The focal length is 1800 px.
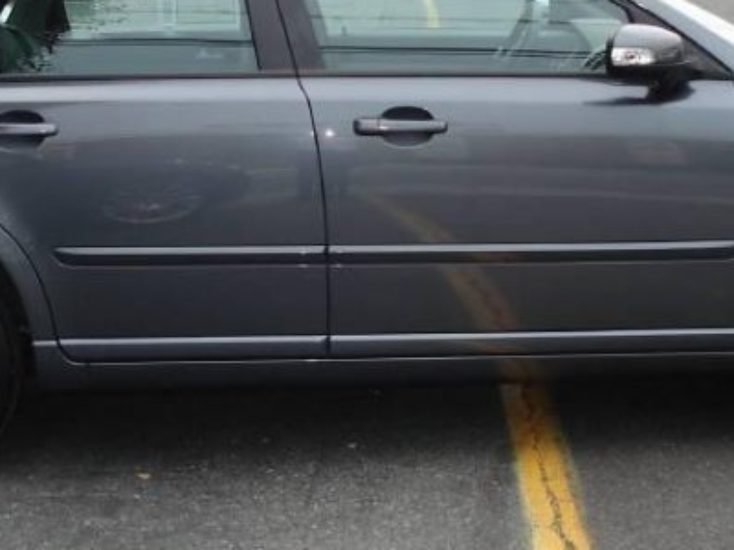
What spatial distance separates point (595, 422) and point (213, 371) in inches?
48.6

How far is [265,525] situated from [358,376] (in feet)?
1.78

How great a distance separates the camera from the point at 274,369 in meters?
5.07

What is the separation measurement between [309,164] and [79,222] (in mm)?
654

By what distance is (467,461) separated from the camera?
5237 millimetres

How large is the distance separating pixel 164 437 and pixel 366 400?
2.26ft

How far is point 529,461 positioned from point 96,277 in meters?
1.35

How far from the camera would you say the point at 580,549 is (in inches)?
180

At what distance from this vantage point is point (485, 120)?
497 cm

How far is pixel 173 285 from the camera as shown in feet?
16.4

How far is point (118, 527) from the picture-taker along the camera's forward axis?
4796 mm

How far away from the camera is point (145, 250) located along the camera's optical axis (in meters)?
4.97

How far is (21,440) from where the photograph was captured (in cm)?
550

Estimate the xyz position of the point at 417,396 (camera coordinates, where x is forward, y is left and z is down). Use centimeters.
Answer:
(586, -16, 39)

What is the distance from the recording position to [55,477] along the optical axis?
17.0 ft

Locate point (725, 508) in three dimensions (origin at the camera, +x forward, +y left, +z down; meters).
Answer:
(4.82, -0.95, 0.62)

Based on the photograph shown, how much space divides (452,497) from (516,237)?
734 millimetres

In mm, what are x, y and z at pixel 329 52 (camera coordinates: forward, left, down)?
(5045, 106, -629)
